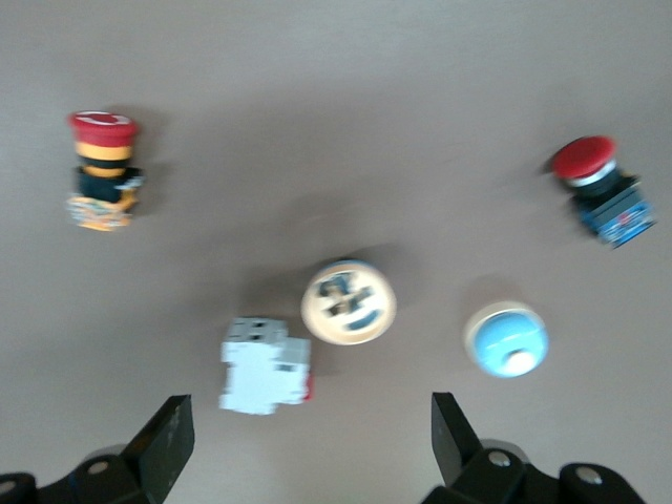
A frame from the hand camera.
> For this image, determine the depth of point x=245, y=209. (in mm) Just the number.
311
> Distance of point x=165, y=214 from the lens? (in mm) Just the number.
312
> From where this photo was taken, how far away is the bell at x=507, y=339? (in mm) Just the number.
327
> What distance separates point x=427, y=66 from the camera? (in mm) Just the number.
270
> Could you work out the distance between the bell at x=507, y=339 and point x=427, y=66? (in mm) Just the number.
217
